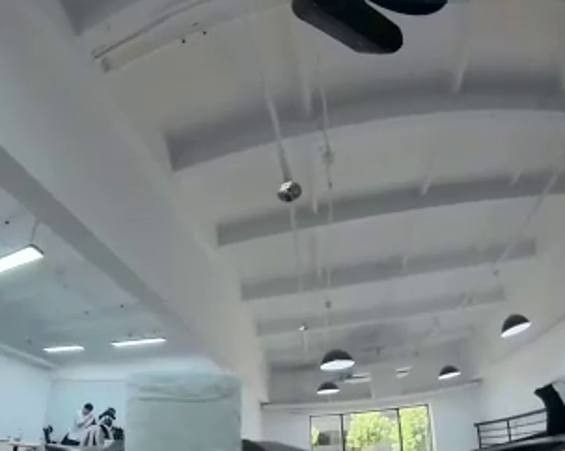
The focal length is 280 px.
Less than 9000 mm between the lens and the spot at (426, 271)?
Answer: Yes.
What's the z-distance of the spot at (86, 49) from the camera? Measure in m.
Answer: Around 1.627 m.
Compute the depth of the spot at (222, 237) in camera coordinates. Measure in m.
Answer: Around 3.786 m.
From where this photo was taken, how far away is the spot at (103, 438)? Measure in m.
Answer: Around 1.673 m.
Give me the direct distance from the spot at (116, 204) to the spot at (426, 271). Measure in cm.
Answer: Around 464.3 cm.
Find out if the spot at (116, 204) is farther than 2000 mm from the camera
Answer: No.
